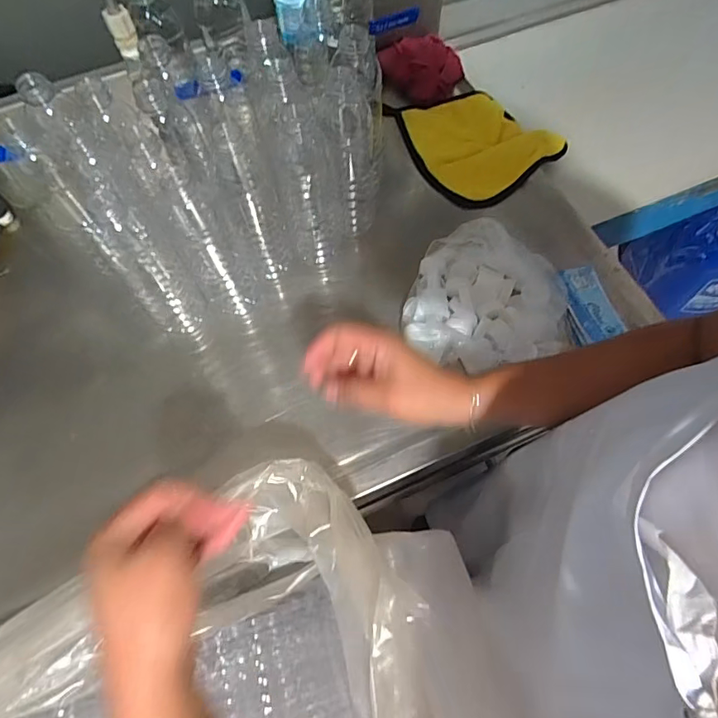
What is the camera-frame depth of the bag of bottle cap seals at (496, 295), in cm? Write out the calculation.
Edge pixels: (403, 304), (567, 302)
Actual size parallel to the image plane: about 18.1 cm
Size in pixels = sqrt((567 - 403)^2 + (304 - 302)^2) = 164 px
Focal length: about 500 px
Distance from the camera = focal length * actual size / size in pixels = 500 * 18.1 / 164 = 55.2 cm
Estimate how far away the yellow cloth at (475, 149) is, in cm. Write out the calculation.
Edge pixels: (404, 144), (567, 144)
Actual size parallel to the image plane: about 23.5 cm
Size in pixels = 567 - 404 = 163 px
Distance from the camera = focal length * actual size / size in pixels = 500 * 23.5 / 163 = 72.1 cm
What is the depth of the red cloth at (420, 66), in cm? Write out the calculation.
Edge pixels: (381, 69), (463, 70)
Actual size parallel to the image plane: about 12.6 cm
Size in pixels = sqrt((463 - 381)^2 + (70 - 69)^2) = 82 px
Distance from the camera = focal length * actual size / size in pixels = 500 * 12.6 / 82 = 76.8 cm
